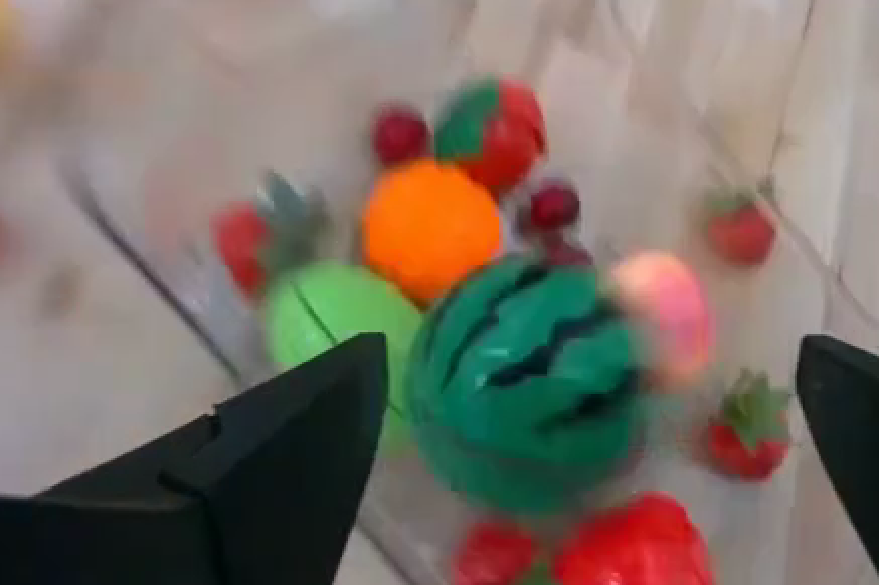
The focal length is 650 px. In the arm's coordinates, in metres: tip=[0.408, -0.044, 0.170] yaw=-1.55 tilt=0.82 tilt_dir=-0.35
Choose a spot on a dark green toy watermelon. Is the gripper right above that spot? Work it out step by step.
Dark green toy watermelon: pixel (530, 380)
Going straight down, the gripper lands at: (482, 419)
Gap right in the picture ≈ 0.011 m
Gap up in the picture ≈ 0.010 m
Picture right, in the arm's axes = (cos(yaw), sin(yaw)) = (cos(-1.55), sin(-1.55)) = (0.021, -1.000)
Picture up, in the arm's axes = (-sin(yaw), cos(yaw)) = (1.000, 0.021)
Move = gap right * picture right + gap up * picture up = 0.011 * (0.021, -1.000) + 0.010 * (1.000, 0.021) = (0.010, -0.011) m
Goal = tip + move = (0.408, -0.044) + (0.010, -0.011) = (0.418, -0.055) m
Distance to move = sqrt(0.010^2 + (-0.011)^2) = 0.015 m
Lined up (within 0.02 m)? 0.015 < 0.02, so yes
